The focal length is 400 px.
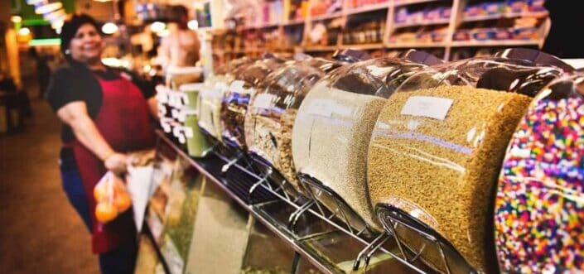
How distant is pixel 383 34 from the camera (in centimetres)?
362

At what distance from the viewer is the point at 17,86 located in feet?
26.2

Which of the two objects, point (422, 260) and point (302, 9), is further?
point (302, 9)

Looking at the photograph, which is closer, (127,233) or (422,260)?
(422,260)

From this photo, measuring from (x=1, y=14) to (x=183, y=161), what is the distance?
21.9 feet

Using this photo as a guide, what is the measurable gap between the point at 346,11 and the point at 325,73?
10.5ft

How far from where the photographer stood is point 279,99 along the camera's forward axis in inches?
38.1

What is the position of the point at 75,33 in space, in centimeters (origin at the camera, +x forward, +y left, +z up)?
(269, 145, 69)

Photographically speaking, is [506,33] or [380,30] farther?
[380,30]

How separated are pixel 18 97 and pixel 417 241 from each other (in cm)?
891

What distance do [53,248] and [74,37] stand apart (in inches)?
64.1

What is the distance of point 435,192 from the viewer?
55 centimetres

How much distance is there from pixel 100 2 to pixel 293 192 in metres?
3.53

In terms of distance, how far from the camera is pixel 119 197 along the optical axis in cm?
288

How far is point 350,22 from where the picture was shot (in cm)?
405

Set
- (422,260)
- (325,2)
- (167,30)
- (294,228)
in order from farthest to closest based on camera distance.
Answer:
(325,2) > (167,30) > (294,228) > (422,260)

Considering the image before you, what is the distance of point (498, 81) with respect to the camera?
572mm

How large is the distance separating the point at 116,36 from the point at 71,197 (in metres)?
1.27

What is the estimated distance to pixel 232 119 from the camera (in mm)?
1154

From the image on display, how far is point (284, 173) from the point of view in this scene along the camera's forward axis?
95cm

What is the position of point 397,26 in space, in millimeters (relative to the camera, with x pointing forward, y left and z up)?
(3490, -913, 956)

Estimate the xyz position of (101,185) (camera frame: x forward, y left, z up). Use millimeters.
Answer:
(2840, 1346, -345)

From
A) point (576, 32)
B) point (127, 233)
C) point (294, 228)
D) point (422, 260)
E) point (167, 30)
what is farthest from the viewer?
point (167, 30)
